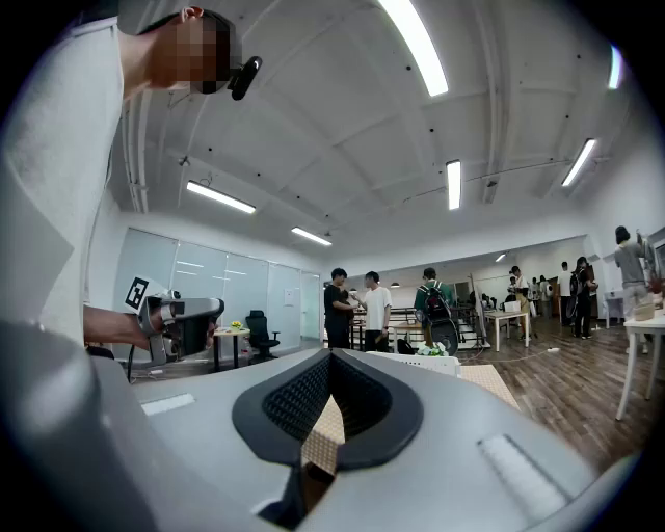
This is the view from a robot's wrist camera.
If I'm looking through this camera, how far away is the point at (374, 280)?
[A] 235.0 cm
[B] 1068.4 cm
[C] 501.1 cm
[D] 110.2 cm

[A]

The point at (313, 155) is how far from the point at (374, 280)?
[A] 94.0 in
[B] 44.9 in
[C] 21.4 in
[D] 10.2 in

[A]

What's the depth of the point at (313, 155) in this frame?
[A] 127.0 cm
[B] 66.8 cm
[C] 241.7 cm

[C]

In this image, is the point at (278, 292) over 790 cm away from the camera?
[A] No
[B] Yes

[A]

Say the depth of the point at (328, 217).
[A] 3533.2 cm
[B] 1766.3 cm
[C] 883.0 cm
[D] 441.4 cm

[D]

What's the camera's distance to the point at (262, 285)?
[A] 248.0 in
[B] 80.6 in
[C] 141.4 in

[C]

